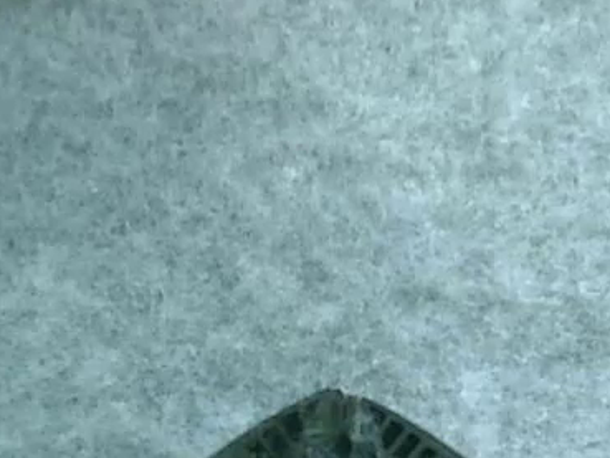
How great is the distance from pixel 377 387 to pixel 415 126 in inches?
2.01

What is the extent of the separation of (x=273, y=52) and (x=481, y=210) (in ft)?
0.173

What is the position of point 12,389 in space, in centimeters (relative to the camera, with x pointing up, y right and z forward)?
(-3.0, -5.5, 14.7)

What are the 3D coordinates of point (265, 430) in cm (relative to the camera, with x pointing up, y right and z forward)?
(-3.1, -0.6, 11.4)

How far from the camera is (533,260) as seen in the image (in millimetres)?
136

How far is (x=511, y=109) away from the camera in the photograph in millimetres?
143

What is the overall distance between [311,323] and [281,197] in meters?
0.025

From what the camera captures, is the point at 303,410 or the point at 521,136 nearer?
the point at 303,410

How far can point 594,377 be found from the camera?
13.0 cm

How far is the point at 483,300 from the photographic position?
0.447 feet

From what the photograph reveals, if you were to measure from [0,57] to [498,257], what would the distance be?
108 millimetres

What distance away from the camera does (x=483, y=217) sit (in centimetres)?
14.0

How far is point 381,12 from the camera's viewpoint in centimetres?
15.2

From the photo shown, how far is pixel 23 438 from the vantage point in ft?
0.476

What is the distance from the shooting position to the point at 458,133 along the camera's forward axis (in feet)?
0.473

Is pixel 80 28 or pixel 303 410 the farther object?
pixel 80 28

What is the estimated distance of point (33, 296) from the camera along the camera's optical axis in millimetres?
151

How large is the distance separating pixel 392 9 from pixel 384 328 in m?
0.064

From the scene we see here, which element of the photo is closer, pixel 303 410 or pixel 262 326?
pixel 303 410

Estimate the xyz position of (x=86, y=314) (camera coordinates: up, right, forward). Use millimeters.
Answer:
(-17, -41, 148)

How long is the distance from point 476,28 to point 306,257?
0.057m
